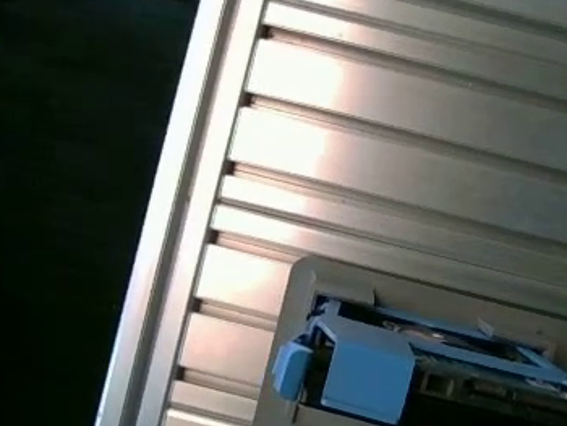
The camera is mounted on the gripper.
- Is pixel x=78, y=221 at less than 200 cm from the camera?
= yes
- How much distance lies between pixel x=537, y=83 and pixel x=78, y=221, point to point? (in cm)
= 100.4
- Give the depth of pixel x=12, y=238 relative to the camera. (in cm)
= 122.5
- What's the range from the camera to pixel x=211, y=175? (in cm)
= 36.7
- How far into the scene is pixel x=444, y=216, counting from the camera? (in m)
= 0.352
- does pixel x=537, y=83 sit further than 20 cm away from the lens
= yes
